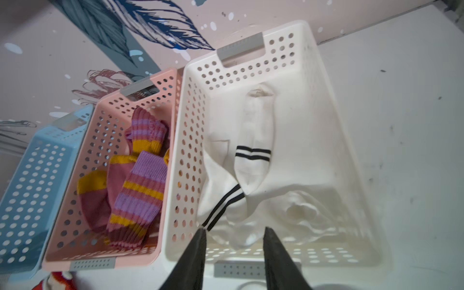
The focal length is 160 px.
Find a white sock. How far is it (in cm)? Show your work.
Location: (252, 160)
Edges: (246, 194), (265, 85)
Size in pixels = sqrt((265 - 246)^2 + (194 - 85)^2) = 111 px
True size: about 18.4 cm
Distance from the camera = focal length * true size / size in pixels = 160 * 18.4 / 111 = 26.5 cm
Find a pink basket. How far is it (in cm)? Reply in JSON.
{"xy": [78, 250], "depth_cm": 26.6}
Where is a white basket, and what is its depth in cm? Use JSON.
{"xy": [313, 163], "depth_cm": 23.6}
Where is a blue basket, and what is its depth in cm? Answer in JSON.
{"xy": [44, 181], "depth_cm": 40.0}
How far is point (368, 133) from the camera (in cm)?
22.8
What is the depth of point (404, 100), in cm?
22.8
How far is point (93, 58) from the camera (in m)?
0.361
